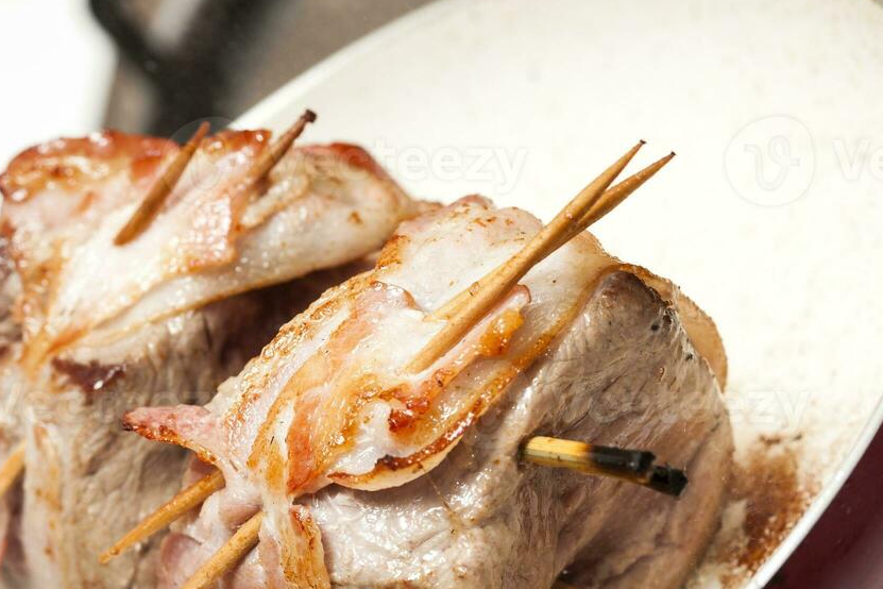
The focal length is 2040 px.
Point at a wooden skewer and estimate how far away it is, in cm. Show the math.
Location: (527, 258)
Edge pixels: (408, 367), (671, 155)
Span in the image = √((671 − 408)² + (367 − 155)²) = 338 px
Physical span ≈ 4.0 cm
Distance from the camera = focal length × physical span ÷ span in the image = 2040 × 4.0 ÷ 338 = 24.1 cm
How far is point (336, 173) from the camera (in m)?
0.293
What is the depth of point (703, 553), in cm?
28.0
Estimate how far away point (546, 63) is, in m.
0.340
